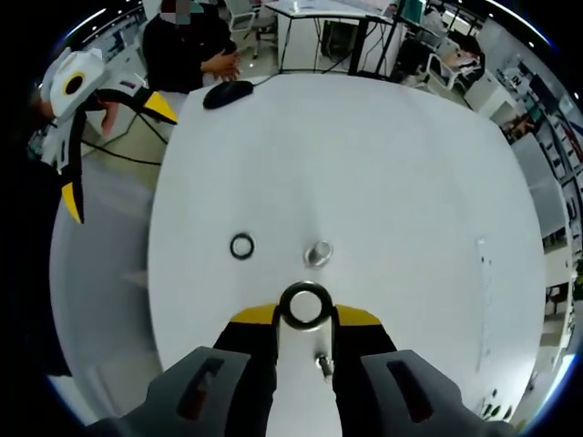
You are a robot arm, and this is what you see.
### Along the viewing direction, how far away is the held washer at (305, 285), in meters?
0.126 m

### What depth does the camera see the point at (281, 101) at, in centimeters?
32.3 cm

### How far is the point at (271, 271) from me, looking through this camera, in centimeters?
23.0 cm

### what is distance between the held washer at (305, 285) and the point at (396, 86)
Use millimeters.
541 mm

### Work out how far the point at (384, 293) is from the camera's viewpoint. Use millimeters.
224 mm

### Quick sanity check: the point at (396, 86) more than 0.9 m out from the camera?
no

